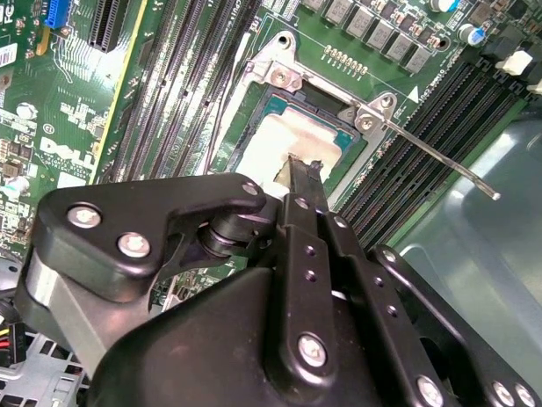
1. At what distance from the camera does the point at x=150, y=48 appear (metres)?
Close to 0.143 metres.
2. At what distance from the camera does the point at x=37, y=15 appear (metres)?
Close to 0.125 metres.
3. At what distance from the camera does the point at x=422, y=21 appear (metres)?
Close to 0.145 metres.
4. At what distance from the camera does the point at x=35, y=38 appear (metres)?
Close to 0.130 metres.
